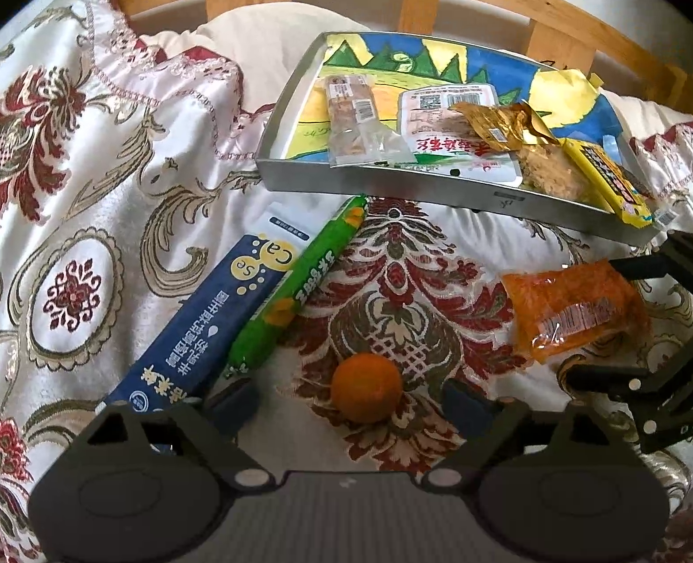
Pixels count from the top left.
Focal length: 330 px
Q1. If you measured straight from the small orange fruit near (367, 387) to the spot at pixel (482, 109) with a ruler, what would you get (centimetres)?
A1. 22.9 centimetres

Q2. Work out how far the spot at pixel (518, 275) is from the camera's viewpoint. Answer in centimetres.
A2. 18.2 centimetres

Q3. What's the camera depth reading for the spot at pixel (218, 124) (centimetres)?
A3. 25.1 centimetres

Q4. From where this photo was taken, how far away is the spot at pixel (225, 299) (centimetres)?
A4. 16.7 centimetres

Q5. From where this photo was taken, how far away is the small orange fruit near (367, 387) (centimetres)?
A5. 14.1 centimetres

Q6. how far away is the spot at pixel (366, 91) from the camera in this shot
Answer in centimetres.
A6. 23.9 centimetres

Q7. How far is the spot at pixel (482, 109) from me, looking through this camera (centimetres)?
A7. 22.4 centimetres

